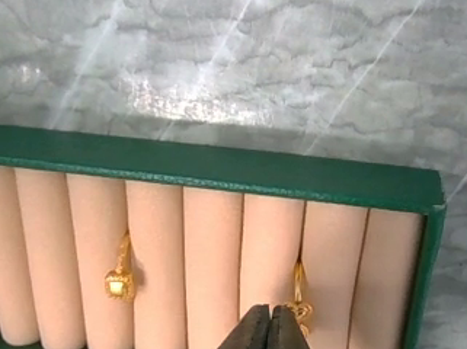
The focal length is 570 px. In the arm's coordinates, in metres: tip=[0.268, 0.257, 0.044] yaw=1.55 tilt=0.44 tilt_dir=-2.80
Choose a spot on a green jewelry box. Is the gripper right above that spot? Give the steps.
Green jewelry box: at (313, 179)
Going straight down, the gripper lands at: (281, 290)
Offset right in the image ≈ 0.008 m
Offset up in the image ≈ 0.033 m
Image right, in the arm's axes = (cos(yaw), sin(yaw)) = (cos(1.55), sin(1.55)) = (0.021, 1.000)
Image up, in the arm's axes = (-sin(yaw), cos(yaw)) = (-1.000, 0.021)
Move = offset right * image right + offset up * image up = 0.008 * (0.021, 1.000) + 0.033 * (-1.000, 0.021) = (-0.033, 0.009) m
Target = tip + move = (0.268, 0.257) + (-0.033, 0.009) = (0.235, 0.266) m
Distance to move = sqrt((-0.033)^2 + 0.009^2) = 0.034 m
Lined up (within 0.02 m)? 0.034 >= 0.02, so no
